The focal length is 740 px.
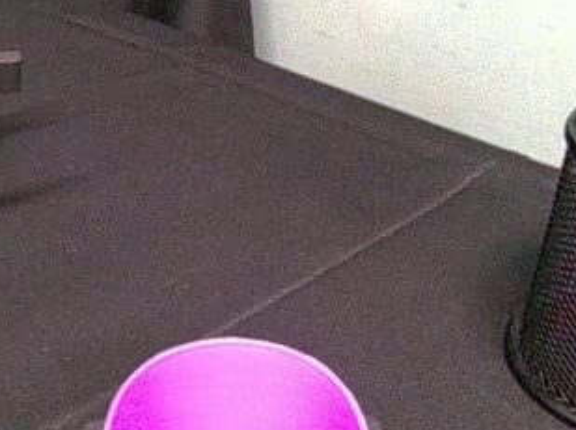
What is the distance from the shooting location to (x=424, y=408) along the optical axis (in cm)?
28.1

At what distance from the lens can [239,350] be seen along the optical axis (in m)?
0.16

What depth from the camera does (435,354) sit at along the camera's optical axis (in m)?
0.31

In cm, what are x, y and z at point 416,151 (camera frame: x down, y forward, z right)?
(-3.9, 46.2, 7.7)

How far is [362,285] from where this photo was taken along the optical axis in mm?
344

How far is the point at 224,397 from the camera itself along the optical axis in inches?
6.49

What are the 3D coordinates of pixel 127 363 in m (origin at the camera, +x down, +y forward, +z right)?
(0.060, 0.291, -0.065)

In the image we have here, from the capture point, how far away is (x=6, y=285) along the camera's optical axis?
12.99 inches

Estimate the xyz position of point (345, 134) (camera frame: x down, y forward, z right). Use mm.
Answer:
(-51, 482, 36)

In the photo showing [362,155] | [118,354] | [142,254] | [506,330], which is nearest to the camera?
[118,354]

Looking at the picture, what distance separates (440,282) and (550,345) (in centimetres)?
7.6

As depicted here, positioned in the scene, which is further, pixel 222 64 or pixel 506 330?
pixel 222 64

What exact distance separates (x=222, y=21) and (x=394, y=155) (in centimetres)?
54.5

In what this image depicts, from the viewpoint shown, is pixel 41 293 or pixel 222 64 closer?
pixel 41 293

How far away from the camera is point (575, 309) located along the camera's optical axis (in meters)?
0.26

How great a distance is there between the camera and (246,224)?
1.268 ft

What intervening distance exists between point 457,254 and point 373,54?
1.837ft

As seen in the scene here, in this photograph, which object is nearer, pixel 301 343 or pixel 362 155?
pixel 301 343

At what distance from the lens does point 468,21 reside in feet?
2.55

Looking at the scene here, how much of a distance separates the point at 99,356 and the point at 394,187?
0.20m

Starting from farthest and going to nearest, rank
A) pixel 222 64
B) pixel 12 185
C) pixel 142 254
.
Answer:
pixel 222 64, pixel 12 185, pixel 142 254

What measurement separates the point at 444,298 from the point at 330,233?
7.0cm

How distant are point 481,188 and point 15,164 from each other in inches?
10.73
